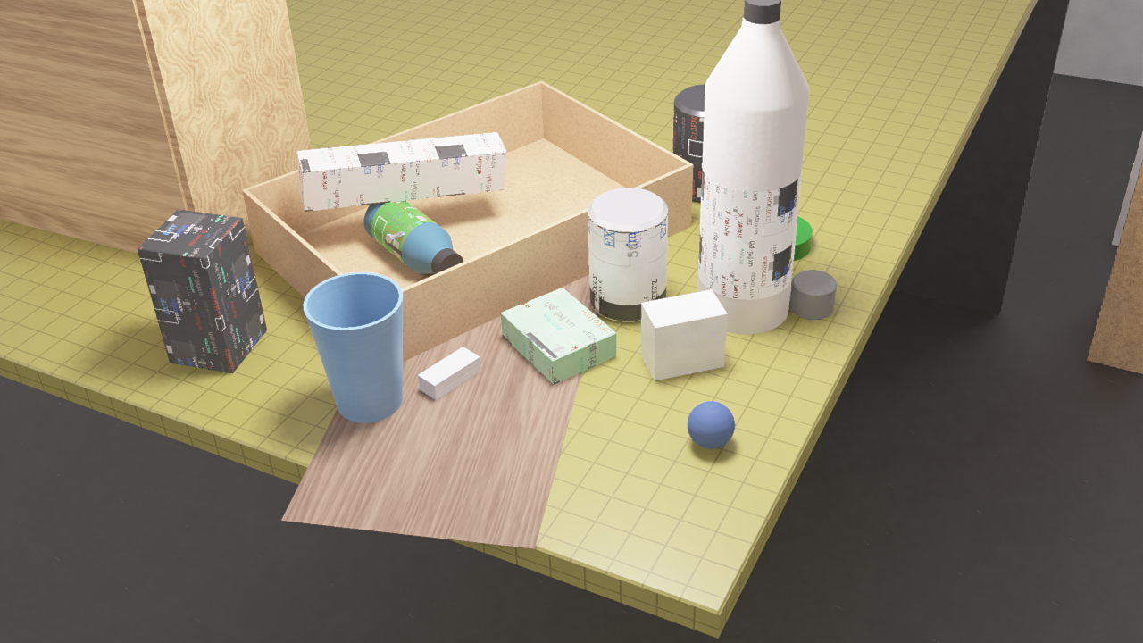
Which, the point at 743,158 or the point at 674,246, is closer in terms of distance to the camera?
the point at 743,158

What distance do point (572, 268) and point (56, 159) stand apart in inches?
21.44

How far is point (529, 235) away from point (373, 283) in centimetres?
17.4

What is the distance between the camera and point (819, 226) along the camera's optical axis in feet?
4.269

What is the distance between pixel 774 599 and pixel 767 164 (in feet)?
3.862

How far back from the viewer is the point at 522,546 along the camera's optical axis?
3.108ft

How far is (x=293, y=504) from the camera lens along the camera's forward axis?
0.992 metres

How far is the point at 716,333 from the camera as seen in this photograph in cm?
109.0

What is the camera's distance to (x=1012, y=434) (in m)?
2.354

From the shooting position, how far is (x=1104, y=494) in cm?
221.9

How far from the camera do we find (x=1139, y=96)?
3457 millimetres

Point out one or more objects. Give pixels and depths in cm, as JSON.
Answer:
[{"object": "box", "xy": [683, 335], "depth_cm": 108.1}]

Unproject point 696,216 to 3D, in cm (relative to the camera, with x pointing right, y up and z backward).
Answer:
(13.4, 11.3, -132.4)

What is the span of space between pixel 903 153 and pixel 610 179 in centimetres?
34.3

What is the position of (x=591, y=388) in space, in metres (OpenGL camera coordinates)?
(0.018, -0.059, -1.099)

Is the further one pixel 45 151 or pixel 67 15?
pixel 45 151

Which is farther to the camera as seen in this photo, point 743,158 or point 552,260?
point 552,260

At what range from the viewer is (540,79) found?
160.4cm
